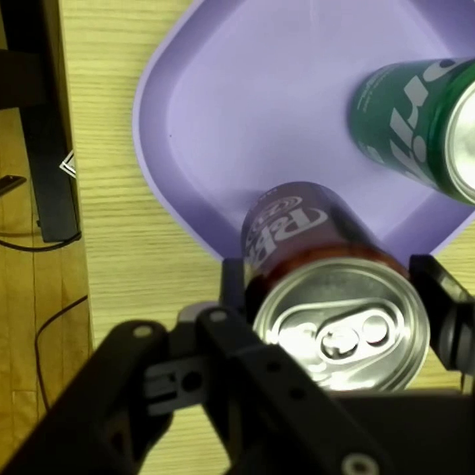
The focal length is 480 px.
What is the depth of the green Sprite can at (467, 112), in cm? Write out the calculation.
Actual size: about 5.3 cm
Endpoints: (467, 59), (467, 202)
Size in pixels = 202 - 59 = 143 px
Distance = focal length * actual size / size in pixels = 480 * 5.3 / 143 = 17.8 cm
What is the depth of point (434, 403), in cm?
9.5
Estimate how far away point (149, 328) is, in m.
0.117
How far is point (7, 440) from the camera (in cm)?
120.2
